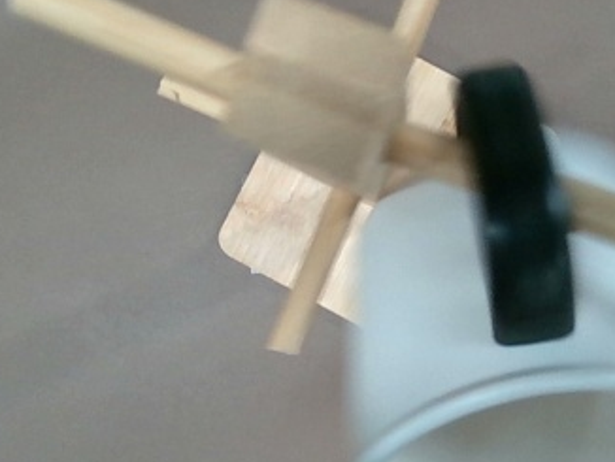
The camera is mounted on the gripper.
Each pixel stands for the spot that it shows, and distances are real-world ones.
* **line length the point at (16, 325) to the point at (29, 436):** 74 mm.
* **the point at (551, 278) or the point at (419, 85) farther away:** The point at (419, 85).
* **closer: the point at (29, 436) or the point at (531, 100):** The point at (531, 100).
* **dist the point at (531, 100) to the point at (419, 85):** 317 mm.
* **distance between the point at (159, 347) and the point at (387, 221):** 284 mm.
